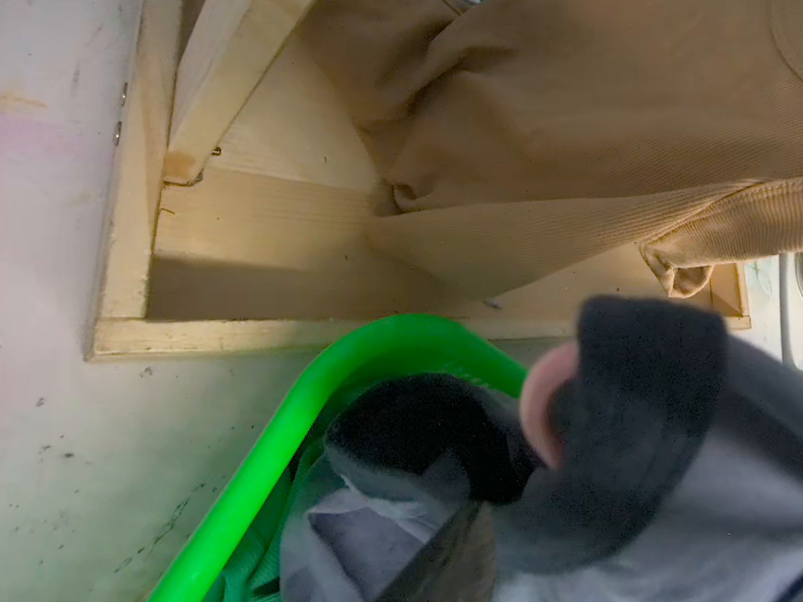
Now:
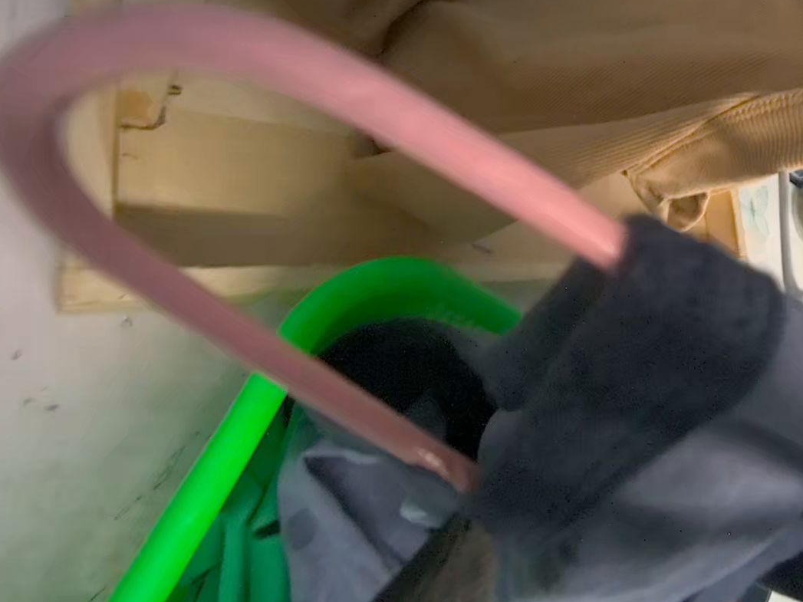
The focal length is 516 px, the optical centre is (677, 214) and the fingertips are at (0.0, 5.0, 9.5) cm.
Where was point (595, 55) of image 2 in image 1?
[610, 131]
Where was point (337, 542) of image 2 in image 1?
out of view
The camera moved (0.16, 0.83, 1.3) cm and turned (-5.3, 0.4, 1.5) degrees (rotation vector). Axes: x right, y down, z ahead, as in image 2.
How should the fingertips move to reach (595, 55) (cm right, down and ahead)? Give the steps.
Same point in image 1: (610, 131)
Lens distortion: small, but non-square pixels can throw off triangulation
Estimated depth: about 25.6 cm
Right of the camera: about -4.1 cm
Down from the camera: about -7.4 cm
Offset = (right, down, depth) - fingertips = (-4.1, -7.4, 25.6) - (0.0, 5.0, 9.5) = (-4.1, -12.4, 16.1) cm
Would the fingertips close on that exact spot? no
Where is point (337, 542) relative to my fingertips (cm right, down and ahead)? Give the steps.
Same point in image 1: out of view, so can't triangulate
Estimated depth: about 24.7 cm
Right of the camera: about -16.3 cm
Down from the camera: about 14.6 cm
Offset = (right, down, depth) - fingertips = (-16.3, 14.6, 24.7) - (0.0, 5.0, 9.5) = (-16.3, 9.6, 15.2) cm
Would the fingertips close on that exact spot? no
